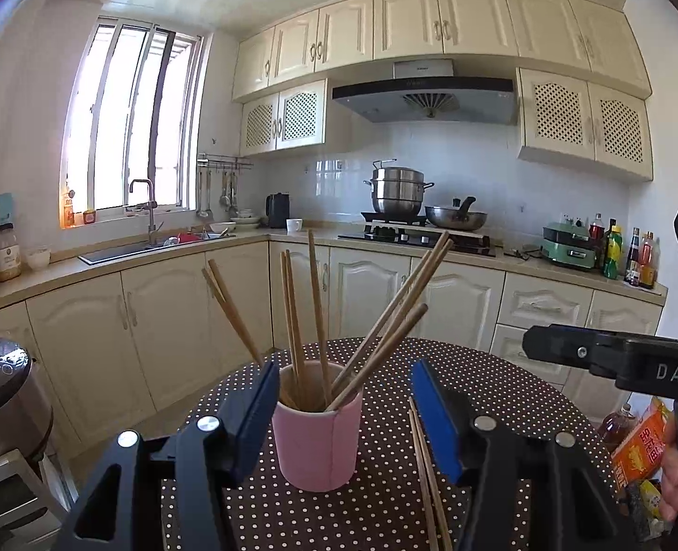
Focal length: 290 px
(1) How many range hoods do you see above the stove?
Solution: There is one range hood above the stove.
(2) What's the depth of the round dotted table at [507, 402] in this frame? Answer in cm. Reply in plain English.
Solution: 34.8 centimetres, roughly.
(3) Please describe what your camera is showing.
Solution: A kitchen with cream cabinets is shown, with a pair of gripper fingers in front of a round dotted table that holds a pink cup of chopsticks.
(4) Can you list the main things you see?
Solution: Pink cup, chopsticks, dotted table, cabinets, stove, pots, range hood, sink, window, bottles
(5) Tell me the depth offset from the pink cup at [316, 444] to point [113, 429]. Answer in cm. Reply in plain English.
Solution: Point [113, 429] is farther by 61.0 centimetres.
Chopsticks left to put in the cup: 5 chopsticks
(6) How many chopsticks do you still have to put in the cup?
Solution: I have 5 chopsticks left to put in the cup.
